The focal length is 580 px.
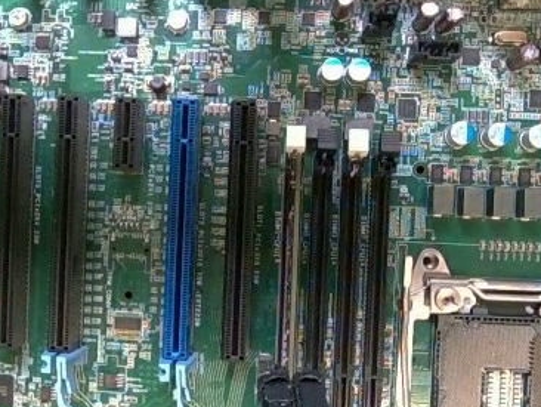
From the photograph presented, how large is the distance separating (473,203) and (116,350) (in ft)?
0.446

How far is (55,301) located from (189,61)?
0.097 m

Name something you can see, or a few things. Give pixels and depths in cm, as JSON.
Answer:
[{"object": "motherboard", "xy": [141, 237], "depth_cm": 20.8}]

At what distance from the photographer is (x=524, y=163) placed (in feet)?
0.685

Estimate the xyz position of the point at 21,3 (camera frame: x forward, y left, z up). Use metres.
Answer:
(0.211, 0.091, 0.073)

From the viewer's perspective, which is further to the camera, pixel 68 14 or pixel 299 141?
pixel 68 14

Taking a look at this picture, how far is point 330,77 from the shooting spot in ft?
0.662

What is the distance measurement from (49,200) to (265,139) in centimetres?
8.1

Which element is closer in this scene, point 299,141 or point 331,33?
point 299,141

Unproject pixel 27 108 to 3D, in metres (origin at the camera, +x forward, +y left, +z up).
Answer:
(0.203, 0.086, 0.033)

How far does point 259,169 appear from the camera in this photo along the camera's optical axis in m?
0.208

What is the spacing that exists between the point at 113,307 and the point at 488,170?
0.142 meters

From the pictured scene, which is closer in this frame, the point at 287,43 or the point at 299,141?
the point at 299,141

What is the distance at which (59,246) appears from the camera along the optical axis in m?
0.201

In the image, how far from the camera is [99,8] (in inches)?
8.32

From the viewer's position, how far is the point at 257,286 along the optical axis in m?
0.206

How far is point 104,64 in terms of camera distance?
0.210 m

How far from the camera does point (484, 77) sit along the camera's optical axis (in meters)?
0.210
